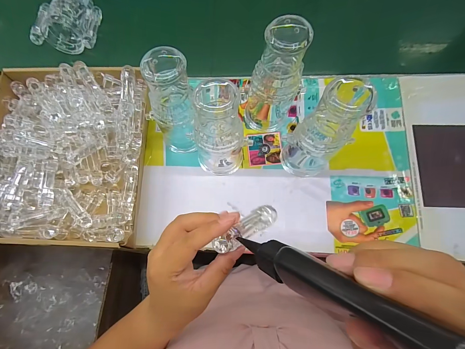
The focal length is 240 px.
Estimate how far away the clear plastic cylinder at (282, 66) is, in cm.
36.7
